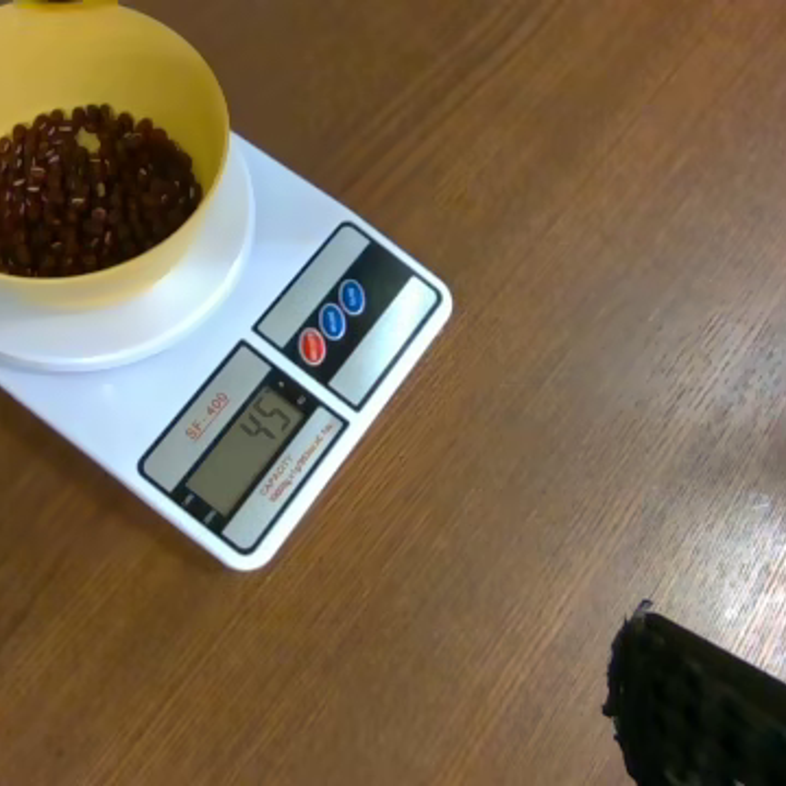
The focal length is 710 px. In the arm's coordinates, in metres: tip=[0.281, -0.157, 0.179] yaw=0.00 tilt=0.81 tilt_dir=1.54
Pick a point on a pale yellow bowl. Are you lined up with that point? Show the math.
Pale yellow bowl: pixel (33, 57)
Where the gripper would land if lowered vertically: (275, 653)
Offset right in the picture ≈ -0.099 m
Offset up in the picture ≈ 0.219 m
Picture right, in the arm's axes = (cos(yaw), sin(yaw)) = (cos(0.00), sin(0.00)) = (1.000, 0.000)
Picture up, in the arm's axes = (-sin(yaw), cos(yaw)) = (0.000, 1.000)
Move = offset right × picture right + offset up × picture up = -0.099 × (1.000, 0.000) + 0.219 × (0.000, 1.000) = (-0.099, 0.219) m
New position = tip + move = (0.281, -0.157) + (-0.099, 0.219) = (0.182, 0.062) m
Length of the move = √((-0.099)² + 0.219²) = 0.240 m
Lined up (within 0.02 m)? 0.240 ≥ 0.02, so no
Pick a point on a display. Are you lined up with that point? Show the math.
Display: pixel (252, 444)
Where the gripper would land if lowered vertically: (275, 653)
Offset right in the picture ≈ -0.010 m
Offset up in the picture ≈ 0.078 m
Picture right, in the arm's axes = (cos(yaw), sin(yaw)) = (cos(0.00), sin(0.00)) = (1.000, 0.000)
Picture up, in the arm's axes = (-sin(yaw), cos(yaw)) = (0.000, 1.000)
Move = offset right × picture right + offset up × picture up = -0.010 × (1.000, 0.000) + 0.078 × (0.000, 1.000) = (-0.010, 0.078) m
New position = tip + move = (0.281, -0.157) + (-0.010, 0.078) = (0.271, -0.079) m
Length of the move = √((-0.010)² + 0.078²) = 0.079 m
Lined up (within 0.02 m)? 0.079 ≥ 0.02, so no
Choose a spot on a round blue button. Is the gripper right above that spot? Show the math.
Round blue button: pixel (332, 319)
Where the gripper would land if lowered vertically: (275, 653)
Offset right in the picture ≈ 0.022 m
Offset up in the picture ≈ 0.133 m
Picture right, in the arm's axes = (cos(yaw), sin(yaw)) = (cos(0.00), sin(0.00)) = (1.000, 0.000)
Picture up, in the arm's axes = (-sin(yaw), cos(yaw)) = (0.000, 1.000)
Move = offset right × picture right + offset up × picture up = 0.022 × (1.000, 0.000) + 0.133 × (0.000, 1.000) = (0.022, 0.133) m
New position = tip + move = (0.281, -0.157) + (0.022, 0.133) = (0.303, -0.024) m
Length of the move = √(0.022² + 0.133²) = 0.135 m
Lined up (within 0.02 m)? 0.135 ≥ 0.02, so no
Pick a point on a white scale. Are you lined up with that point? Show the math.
White scale: pixel (217, 385)
Where the gripper would land if lowered vertically: (275, 653)
Offset right in the picture ≈ -0.025 m
Offset up in the picture ≈ 0.101 m
Picture right, in the arm's axes = (cos(yaw), sin(yaw)) = (cos(0.00), sin(0.00)) = (1.000, 0.000)
Picture up, in the arm's axes = (-sin(yaw), cos(yaw)) = (0.000, 1.000)
Move = offset right × picture right + offset up × picture up = -0.025 × (1.000, 0.000) + 0.101 × (0.000, 1.000) = (-0.025, 0.101) m
New position = tip + move = (0.281, -0.157) + (-0.025, 0.101) = (0.256, -0.056) m
Length of the move = √((-0.025)² + 0.101²) = 0.104 m
Lined up (within 0.02 m)? 0.104 ≥ 0.02, so no
